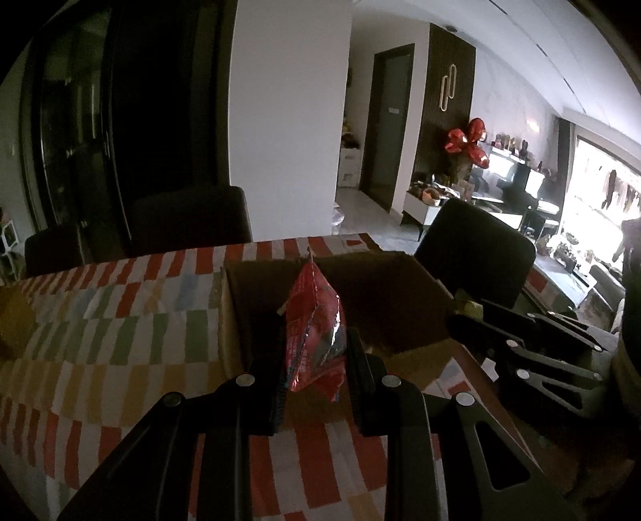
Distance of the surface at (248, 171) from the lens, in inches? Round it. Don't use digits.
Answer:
forty-seven inches
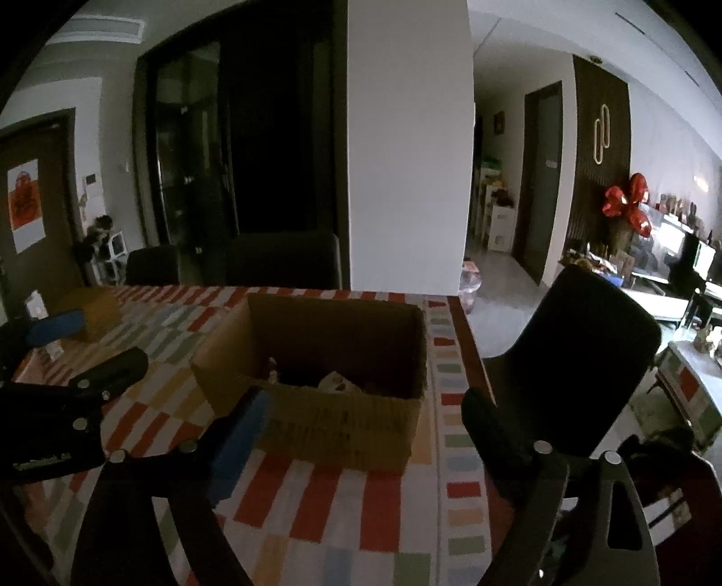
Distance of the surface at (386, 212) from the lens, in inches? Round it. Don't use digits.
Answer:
fifty-two inches
